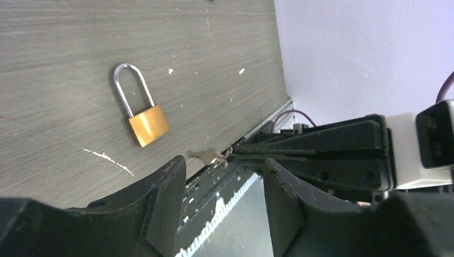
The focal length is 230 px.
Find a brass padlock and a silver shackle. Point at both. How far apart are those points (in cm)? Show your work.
Brass padlock: pixel (149, 122), depth ≈ 33.5 cm
Silver shackle: pixel (125, 65), depth ≈ 31.7 cm
Gap across the image ≈ 8.3 cm
Depth gap = 33.5 - 31.7 = 1.8 cm
Distance = √(gap across the image² + depth gap²) = √(8.3² + 1.8²) = 8.5 cm
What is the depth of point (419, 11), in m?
0.578
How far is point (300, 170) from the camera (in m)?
0.192
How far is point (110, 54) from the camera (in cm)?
30.3
